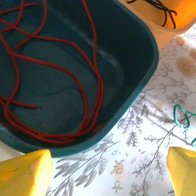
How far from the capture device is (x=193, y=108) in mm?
220

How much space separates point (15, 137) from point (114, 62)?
153mm

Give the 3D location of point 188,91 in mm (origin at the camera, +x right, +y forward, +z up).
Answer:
(135, 230, 10)

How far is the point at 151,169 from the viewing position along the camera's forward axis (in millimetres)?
173

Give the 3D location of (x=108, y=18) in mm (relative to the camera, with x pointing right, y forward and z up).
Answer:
(12, 180, 91)

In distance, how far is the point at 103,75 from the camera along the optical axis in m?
0.201

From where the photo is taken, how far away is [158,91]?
0.216m

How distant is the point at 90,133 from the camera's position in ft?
0.539

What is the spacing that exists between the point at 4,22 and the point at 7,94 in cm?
9.2

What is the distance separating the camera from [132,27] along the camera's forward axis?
0.555ft

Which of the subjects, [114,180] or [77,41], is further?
[77,41]

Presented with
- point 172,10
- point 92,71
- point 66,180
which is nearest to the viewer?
point 66,180

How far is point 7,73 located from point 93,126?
108 mm

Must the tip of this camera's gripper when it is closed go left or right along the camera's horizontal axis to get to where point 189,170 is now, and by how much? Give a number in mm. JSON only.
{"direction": "right", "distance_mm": 34}

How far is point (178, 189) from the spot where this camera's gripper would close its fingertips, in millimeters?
40

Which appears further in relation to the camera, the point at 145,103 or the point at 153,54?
the point at 145,103

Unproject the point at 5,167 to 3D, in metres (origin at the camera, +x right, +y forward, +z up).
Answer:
(-0.042, 0.074, -0.032)

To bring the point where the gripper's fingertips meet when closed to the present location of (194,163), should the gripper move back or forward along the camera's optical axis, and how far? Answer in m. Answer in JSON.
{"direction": "back", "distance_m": 0.026}

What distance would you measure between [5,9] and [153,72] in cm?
19.7

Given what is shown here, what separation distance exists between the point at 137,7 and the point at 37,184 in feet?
0.960

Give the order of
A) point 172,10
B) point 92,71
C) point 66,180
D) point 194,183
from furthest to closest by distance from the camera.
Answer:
point 172,10 → point 92,71 → point 66,180 → point 194,183

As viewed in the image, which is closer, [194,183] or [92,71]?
[194,183]

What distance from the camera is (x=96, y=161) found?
0.534 ft

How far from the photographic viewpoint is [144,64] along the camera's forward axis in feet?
0.544

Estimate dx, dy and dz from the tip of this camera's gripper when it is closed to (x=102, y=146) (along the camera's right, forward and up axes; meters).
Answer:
(-0.002, 0.077, -0.017)

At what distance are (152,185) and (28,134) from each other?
13.8 cm

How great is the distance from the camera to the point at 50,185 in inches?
5.74
